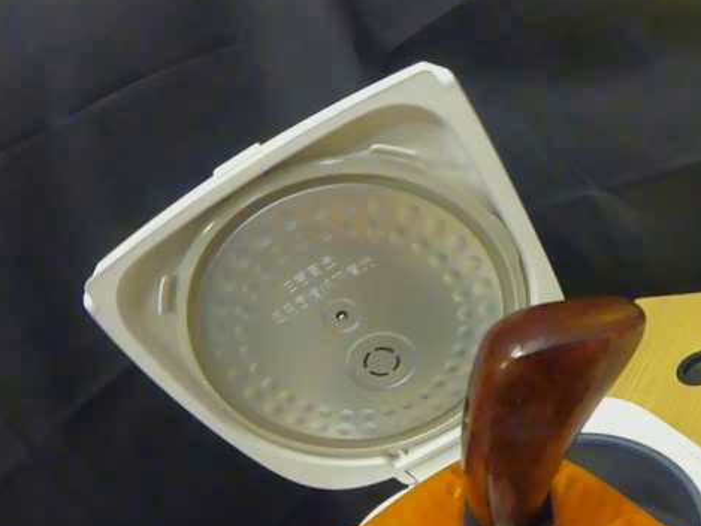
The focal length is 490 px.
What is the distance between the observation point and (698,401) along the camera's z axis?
0.360m

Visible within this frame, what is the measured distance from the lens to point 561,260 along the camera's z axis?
2.506 feet

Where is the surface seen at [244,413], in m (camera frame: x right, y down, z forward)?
(-0.067, 0.097, 0.266)

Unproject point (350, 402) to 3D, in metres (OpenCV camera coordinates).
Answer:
(-0.004, 0.091, 0.271)

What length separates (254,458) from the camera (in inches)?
10.60

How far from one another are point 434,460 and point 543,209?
0.581 m

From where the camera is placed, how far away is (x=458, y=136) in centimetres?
21.9

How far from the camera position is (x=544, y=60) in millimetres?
609

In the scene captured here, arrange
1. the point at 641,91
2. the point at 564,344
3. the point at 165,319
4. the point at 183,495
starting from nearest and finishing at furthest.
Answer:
the point at 564,344 → the point at 165,319 → the point at 641,91 → the point at 183,495

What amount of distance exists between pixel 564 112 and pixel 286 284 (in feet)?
1.902

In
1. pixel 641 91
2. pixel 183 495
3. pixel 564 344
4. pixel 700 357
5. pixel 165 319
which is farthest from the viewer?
pixel 183 495

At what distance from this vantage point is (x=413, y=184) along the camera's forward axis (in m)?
0.231

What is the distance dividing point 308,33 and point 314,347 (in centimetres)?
80.8

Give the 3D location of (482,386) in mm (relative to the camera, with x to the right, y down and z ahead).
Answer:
(23, 26, 83)

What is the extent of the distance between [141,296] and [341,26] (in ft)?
2.622

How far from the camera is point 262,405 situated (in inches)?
10.52

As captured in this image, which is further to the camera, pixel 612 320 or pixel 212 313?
pixel 212 313

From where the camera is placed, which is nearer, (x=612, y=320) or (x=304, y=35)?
(x=612, y=320)

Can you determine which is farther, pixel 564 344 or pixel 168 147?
pixel 168 147

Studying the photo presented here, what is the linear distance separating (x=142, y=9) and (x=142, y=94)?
193 millimetres

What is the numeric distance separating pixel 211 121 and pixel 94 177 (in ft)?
0.799

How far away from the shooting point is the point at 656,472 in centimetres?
18.8

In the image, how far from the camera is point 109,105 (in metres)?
0.743
